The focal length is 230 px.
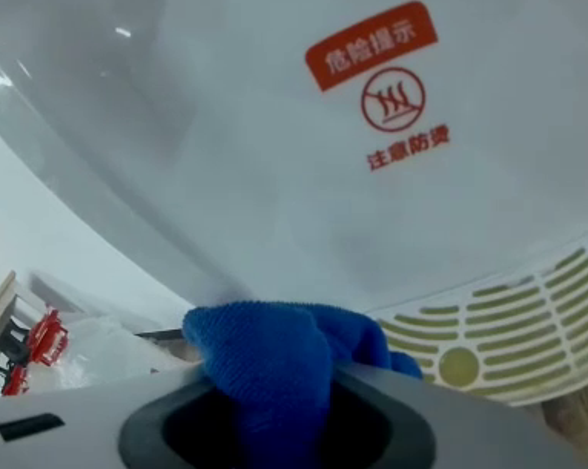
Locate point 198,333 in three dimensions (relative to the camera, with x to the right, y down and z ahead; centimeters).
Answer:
(-3.5, 3.6, 7.6)

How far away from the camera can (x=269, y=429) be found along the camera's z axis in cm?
6.1

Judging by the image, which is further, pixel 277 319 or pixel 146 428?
pixel 277 319

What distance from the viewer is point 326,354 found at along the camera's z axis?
78 millimetres

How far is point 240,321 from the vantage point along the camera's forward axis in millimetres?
74

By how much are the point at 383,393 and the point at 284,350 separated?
0.120ft

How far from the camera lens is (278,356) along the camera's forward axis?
0.070 metres

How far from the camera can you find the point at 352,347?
4.02 inches

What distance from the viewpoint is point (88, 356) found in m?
0.379

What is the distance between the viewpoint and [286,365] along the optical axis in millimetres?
69

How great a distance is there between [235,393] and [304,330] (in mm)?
32

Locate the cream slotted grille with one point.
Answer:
(554, 308)

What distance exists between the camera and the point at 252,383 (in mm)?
65

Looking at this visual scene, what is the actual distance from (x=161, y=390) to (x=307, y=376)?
50mm

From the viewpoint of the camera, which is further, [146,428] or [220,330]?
[220,330]

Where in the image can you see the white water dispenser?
(172, 88)

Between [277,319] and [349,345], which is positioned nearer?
[277,319]

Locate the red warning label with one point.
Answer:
(373,48)

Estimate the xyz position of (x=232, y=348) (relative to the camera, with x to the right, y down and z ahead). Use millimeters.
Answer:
(-20, 38, 70)

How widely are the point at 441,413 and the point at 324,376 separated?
0.131ft
